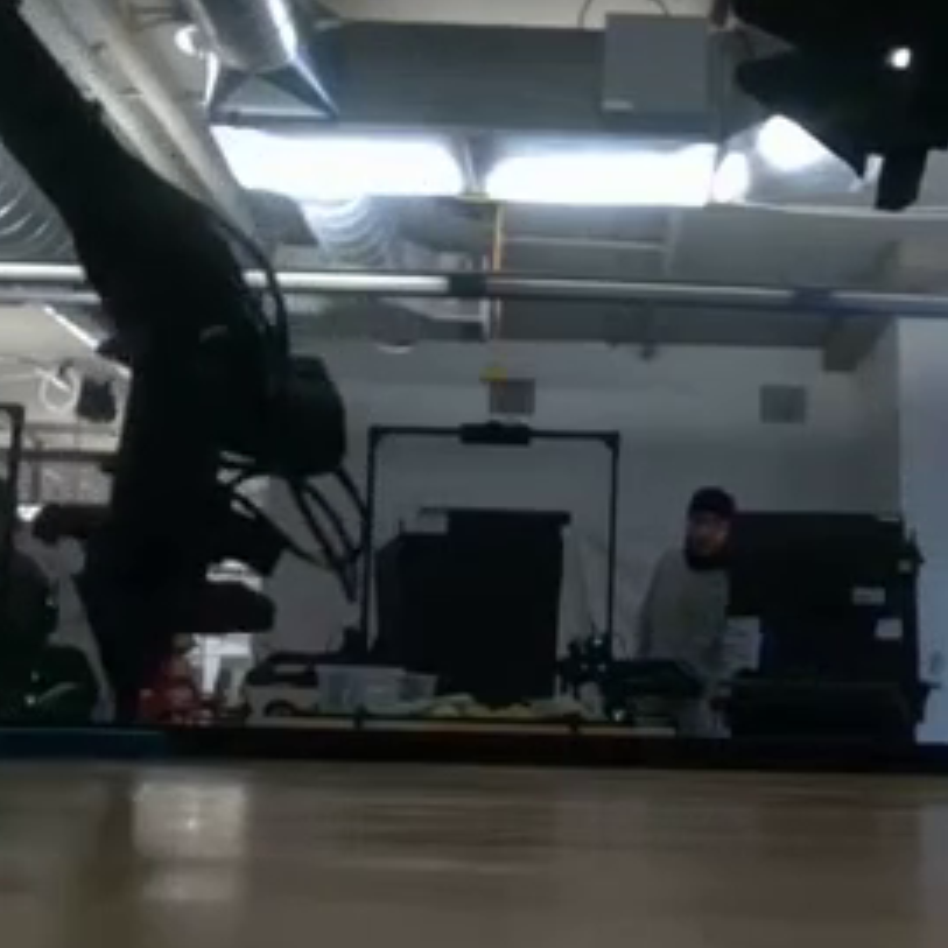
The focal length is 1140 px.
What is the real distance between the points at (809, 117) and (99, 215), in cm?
37.3
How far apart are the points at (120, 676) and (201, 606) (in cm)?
11.2
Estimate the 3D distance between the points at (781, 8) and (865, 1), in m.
0.035
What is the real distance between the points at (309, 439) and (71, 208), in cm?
17.8
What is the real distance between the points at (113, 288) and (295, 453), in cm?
13.6
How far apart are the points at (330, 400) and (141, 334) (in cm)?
12.5
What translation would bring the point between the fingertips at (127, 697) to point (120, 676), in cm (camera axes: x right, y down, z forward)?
0.3, -1.4, -1.9
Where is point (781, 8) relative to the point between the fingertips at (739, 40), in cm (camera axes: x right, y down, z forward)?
1.3, 0.5, -3.8
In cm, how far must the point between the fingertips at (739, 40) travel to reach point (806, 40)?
4.9
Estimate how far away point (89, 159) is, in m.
0.597
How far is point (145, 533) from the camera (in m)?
0.647
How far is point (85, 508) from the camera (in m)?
0.708
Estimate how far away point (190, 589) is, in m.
0.615
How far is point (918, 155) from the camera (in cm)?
56.2
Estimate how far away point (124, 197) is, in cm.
61.2
